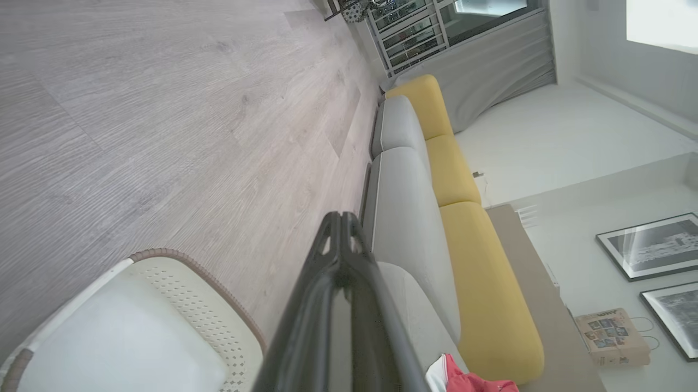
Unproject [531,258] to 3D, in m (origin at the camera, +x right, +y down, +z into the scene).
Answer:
(1.196, 0.471, 1.690)

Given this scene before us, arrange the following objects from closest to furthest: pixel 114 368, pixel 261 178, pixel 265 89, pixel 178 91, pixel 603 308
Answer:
1. pixel 114 368
2. pixel 178 91
3. pixel 261 178
4. pixel 265 89
5. pixel 603 308

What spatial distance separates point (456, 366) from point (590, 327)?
4.445ft

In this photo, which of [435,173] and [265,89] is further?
[435,173]

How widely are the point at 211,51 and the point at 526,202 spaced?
2378 mm

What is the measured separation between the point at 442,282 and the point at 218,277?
0.85 m

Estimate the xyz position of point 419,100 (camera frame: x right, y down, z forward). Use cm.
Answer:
(75.2, -89.3, 277.1)

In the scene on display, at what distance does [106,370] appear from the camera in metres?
0.32

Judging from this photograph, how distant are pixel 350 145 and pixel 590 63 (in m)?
3.24

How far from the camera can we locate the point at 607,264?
171.7cm

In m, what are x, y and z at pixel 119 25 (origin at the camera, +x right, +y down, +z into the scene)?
(-0.475, -0.338, 0.532)

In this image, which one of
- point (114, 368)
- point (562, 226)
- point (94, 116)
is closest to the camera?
point (114, 368)

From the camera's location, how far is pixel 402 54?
349.4 centimetres

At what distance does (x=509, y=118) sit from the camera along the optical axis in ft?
10.29

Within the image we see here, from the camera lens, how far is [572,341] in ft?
4.09

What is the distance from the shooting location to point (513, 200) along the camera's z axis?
214.9cm

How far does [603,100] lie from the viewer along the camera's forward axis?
2.62 metres

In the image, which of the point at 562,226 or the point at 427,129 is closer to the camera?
the point at 562,226

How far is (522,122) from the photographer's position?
295.3 centimetres

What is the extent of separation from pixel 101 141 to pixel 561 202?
2.75 metres

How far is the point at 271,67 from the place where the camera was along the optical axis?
41.81 inches

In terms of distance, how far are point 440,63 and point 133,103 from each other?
341.6 centimetres

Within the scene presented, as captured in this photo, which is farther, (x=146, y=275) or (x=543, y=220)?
(x=543, y=220)
